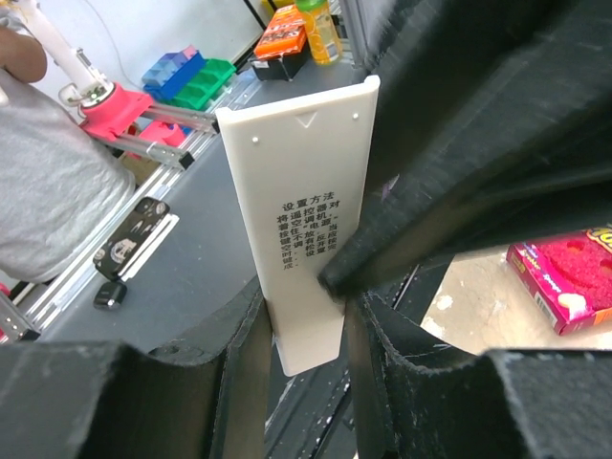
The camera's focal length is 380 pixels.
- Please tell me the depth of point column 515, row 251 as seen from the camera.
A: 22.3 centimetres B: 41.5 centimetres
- B: 41.5 centimetres
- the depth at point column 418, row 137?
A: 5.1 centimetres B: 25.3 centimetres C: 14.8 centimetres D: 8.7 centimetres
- D: 8.7 centimetres
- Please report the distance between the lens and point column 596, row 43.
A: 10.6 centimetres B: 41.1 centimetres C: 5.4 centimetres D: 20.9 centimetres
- C: 5.4 centimetres
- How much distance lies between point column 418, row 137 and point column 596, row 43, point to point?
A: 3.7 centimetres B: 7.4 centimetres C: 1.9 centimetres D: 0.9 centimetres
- A: 3.7 centimetres
